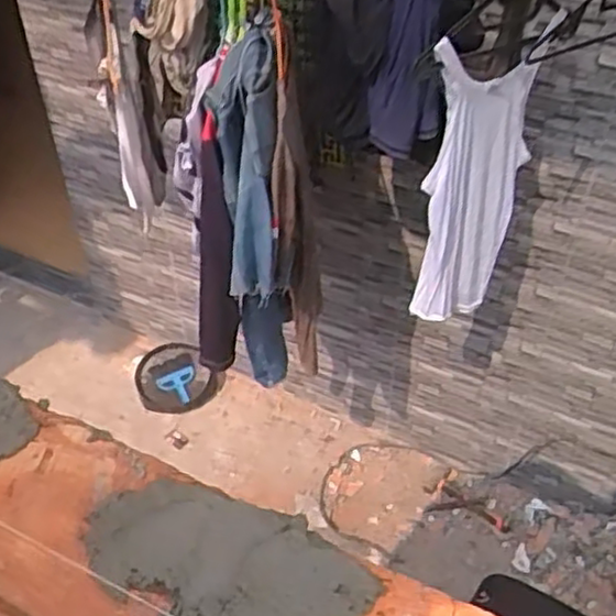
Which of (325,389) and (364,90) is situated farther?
(325,389)

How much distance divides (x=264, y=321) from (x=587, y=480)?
106.0 centimetres

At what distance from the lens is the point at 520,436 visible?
7.390 ft

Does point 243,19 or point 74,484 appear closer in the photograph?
point 74,484

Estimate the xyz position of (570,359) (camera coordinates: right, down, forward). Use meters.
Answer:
(0.659, 0.129, 2.001)

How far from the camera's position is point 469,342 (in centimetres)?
214.4

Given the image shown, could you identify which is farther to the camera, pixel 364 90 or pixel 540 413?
pixel 540 413

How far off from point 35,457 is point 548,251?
1.573 meters

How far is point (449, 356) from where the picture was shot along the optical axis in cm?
221.6

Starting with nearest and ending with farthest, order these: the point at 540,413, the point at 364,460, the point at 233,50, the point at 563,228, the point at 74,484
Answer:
1. the point at 74,484
2. the point at 233,50
3. the point at 563,228
4. the point at 540,413
5. the point at 364,460

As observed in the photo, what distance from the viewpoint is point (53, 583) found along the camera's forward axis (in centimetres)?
42.1

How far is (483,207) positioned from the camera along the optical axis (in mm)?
1575

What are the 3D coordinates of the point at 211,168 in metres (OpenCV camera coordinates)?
(-0.175, -0.253, 1.441)

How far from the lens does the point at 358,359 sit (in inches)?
95.31

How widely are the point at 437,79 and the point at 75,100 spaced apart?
4.391 feet

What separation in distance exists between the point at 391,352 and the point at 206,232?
0.936m

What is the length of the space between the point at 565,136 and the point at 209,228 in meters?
0.753

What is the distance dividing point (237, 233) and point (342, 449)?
1.315 meters

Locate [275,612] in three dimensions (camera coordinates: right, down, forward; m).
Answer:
(-0.017, 0.156, 0.397)

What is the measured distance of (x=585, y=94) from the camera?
5.232ft

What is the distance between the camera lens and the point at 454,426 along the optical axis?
2377 millimetres

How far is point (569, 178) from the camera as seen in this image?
67.25 inches

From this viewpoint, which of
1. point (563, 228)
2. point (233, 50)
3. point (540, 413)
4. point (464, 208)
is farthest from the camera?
point (540, 413)
